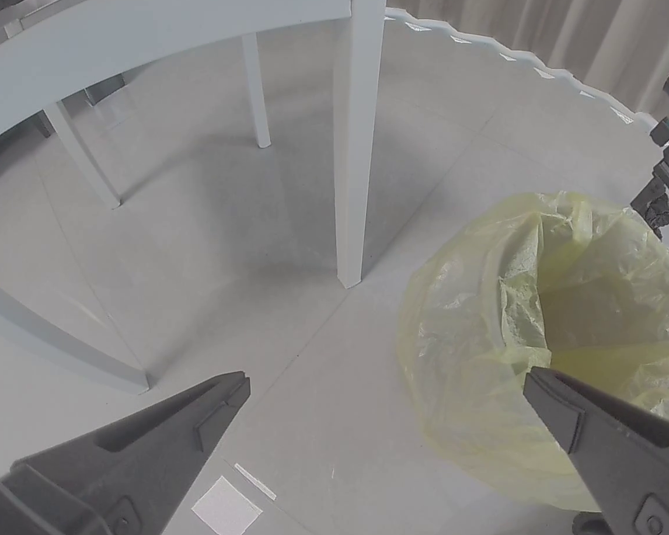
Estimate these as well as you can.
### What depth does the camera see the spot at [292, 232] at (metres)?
0.507 m

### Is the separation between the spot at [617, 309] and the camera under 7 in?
nope

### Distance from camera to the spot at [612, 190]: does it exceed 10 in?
yep

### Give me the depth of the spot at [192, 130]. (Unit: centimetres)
66.5 cm

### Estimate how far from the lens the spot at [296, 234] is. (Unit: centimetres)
50.4 cm

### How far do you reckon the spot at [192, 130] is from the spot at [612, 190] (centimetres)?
105.8 cm

